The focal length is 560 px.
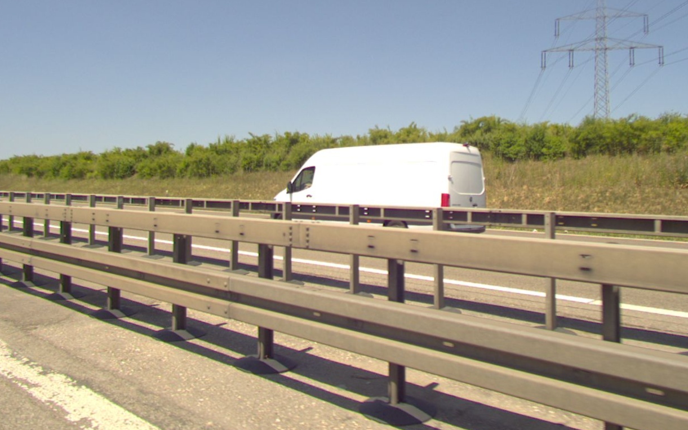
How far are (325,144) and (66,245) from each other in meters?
30.0

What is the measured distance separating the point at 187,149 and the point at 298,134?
17.0 m

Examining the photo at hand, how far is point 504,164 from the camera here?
482 inches

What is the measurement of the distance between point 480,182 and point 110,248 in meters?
8.49

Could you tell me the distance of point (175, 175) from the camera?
56.2m

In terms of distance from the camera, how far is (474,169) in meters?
12.7

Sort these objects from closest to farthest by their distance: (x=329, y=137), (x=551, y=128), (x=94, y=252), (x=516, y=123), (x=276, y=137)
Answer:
(x=94, y=252) → (x=551, y=128) → (x=516, y=123) → (x=329, y=137) → (x=276, y=137)

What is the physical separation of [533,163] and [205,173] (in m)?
44.1

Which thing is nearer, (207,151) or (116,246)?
(116,246)

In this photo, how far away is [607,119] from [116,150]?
5980cm

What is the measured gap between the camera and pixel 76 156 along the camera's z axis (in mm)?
79510

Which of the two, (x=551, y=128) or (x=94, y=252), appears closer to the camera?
(x=94, y=252)

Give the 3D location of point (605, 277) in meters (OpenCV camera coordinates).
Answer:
(1.20, 0.28, 2.57)

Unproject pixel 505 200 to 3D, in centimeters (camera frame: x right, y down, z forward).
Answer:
(350, -30, 1212)

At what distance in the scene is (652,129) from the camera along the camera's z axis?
1121 inches

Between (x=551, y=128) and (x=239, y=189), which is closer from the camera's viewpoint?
(x=551, y=128)

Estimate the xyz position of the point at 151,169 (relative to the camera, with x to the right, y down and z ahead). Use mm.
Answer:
(-20450, -4701, 59953)

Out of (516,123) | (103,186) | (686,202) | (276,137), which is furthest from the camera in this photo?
(103,186)

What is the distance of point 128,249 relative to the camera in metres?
12.6

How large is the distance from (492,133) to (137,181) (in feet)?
134

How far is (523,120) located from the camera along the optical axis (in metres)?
37.0

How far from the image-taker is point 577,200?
12039mm

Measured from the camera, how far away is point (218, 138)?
57370mm
